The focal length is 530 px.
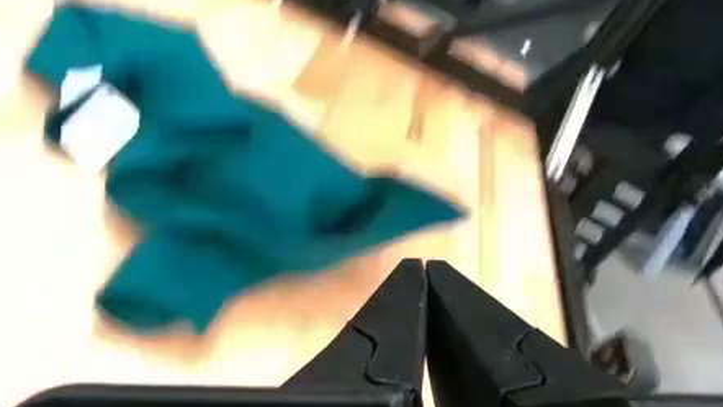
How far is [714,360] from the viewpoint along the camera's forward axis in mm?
2134

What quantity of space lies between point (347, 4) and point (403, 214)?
0.426 metres

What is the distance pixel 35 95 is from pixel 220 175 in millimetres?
166

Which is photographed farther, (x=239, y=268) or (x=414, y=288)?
(x=239, y=268)

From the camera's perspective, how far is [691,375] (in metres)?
2.003

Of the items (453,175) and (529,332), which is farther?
(453,175)

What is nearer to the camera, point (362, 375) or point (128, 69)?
point (362, 375)

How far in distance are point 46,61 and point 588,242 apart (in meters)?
0.781

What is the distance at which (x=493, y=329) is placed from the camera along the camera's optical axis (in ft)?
0.241

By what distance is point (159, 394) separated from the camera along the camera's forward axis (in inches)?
1.41

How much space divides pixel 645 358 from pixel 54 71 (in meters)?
0.531

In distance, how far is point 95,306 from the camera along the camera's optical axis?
1.043 ft

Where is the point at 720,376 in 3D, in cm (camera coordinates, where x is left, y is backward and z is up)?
(-143.1, -207.8, -69.1)

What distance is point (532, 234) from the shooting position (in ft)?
1.910

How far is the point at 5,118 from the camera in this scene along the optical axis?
387mm

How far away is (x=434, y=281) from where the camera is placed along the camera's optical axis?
0.093 meters

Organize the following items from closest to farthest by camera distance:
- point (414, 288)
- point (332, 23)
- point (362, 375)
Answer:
point (362, 375), point (414, 288), point (332, 23)

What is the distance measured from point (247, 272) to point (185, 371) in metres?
0.077

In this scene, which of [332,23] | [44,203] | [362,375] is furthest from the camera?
[332,23]

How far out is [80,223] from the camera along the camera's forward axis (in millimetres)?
355

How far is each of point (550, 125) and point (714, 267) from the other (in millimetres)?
1178

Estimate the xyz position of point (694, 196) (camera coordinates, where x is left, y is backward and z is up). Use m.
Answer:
(-0.501, -0.781, 0.010)

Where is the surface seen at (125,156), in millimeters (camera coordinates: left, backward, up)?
(176, -397, 36)
